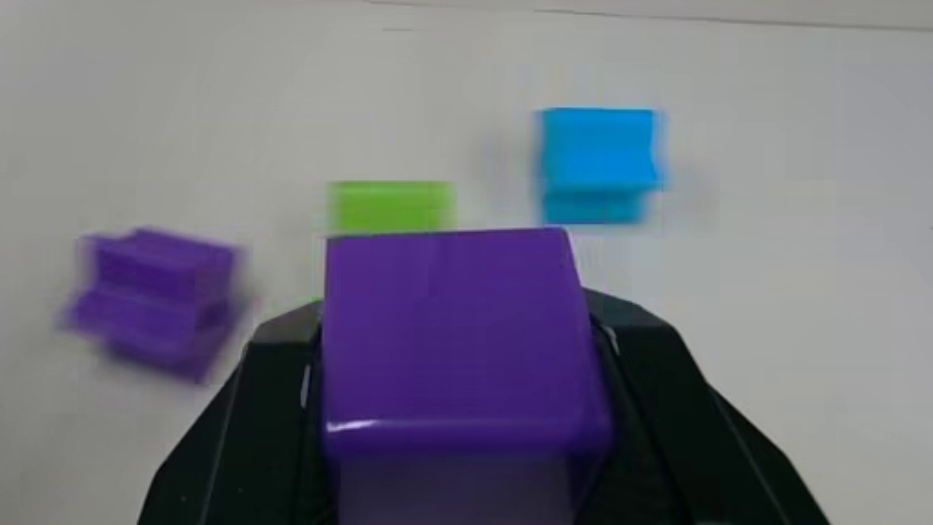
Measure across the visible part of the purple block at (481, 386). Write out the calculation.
Physical span ~ 2.8 cm
Opposite edges: (323, 386), (604, 386)
Span in pixels = 604 - 323 = 281 px
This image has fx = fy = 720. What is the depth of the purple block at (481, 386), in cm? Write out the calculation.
Distance = focal length * physical span / span in pixels = 720 * 2.8 / 281 = 7.2 cm
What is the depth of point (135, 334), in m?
0.159
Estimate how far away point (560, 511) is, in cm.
7.9
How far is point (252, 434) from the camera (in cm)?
6.3
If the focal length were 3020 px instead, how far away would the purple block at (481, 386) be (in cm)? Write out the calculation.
Distance = focal length * physical span / span in pixels = 3020 * 2.8 / 281 = 30.1 cm
